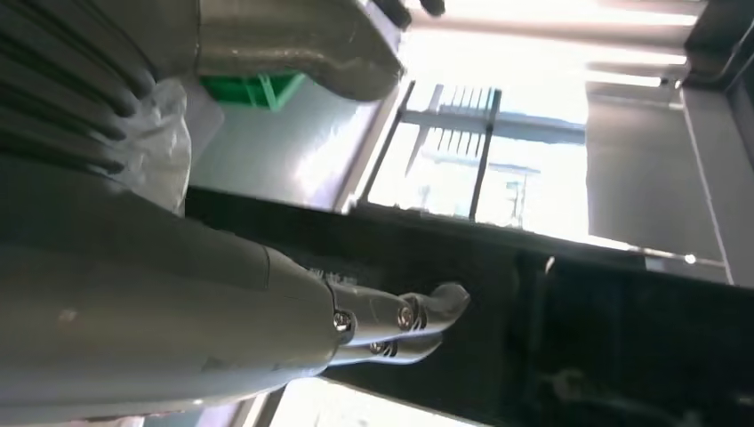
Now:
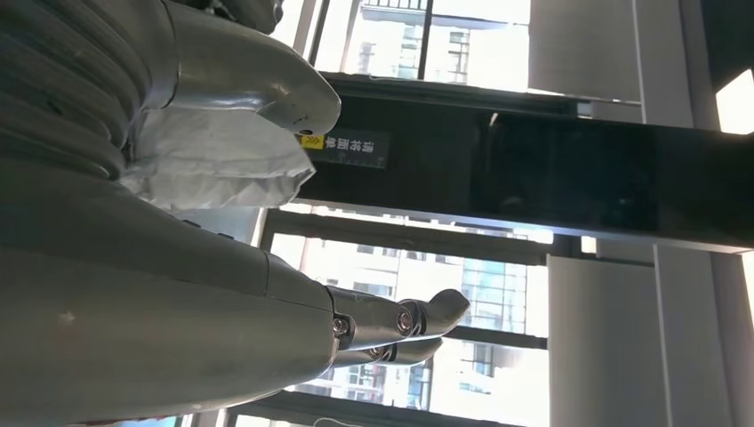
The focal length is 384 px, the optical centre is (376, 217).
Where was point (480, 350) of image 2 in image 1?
out of view
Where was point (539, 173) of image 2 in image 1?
[636, 372]
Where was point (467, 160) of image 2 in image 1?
[496, 330]
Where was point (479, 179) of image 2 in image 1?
[518, 367]
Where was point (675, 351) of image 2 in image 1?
out of view
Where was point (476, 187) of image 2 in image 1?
[511, 382]
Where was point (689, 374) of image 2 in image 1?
out of view
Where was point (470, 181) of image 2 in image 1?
[501, 369]
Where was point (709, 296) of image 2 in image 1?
out of view
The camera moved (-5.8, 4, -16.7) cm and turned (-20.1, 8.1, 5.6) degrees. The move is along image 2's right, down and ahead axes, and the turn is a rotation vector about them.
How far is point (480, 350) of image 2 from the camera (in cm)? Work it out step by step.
Same point in image 1: out of view, so can't triangulate
Depth by eye ≈ 202.0 cm
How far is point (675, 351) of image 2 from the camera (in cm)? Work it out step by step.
Same point in image 1: out of view, so can't triangulate
Depth by eye ≈ 149.5 cm
